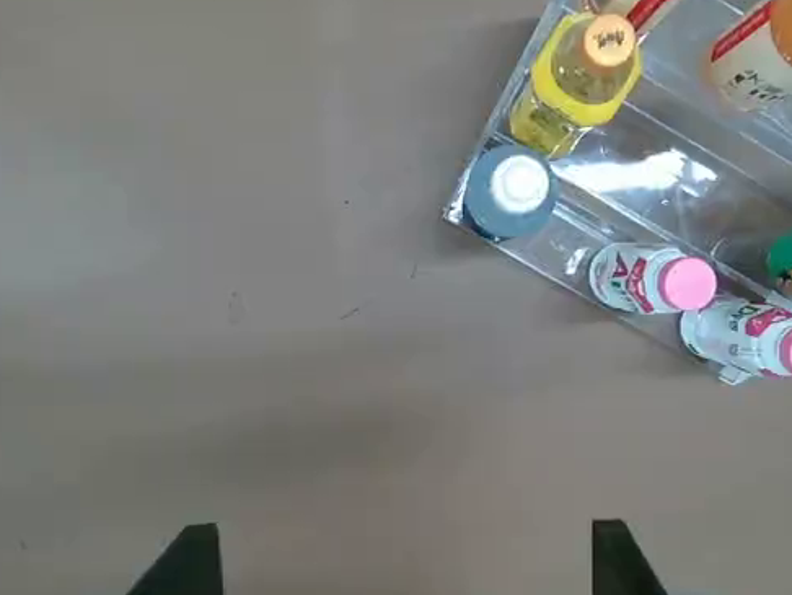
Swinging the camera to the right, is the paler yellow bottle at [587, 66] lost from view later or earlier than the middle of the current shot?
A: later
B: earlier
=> A
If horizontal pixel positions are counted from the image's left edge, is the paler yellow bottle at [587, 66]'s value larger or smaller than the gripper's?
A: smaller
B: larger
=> B
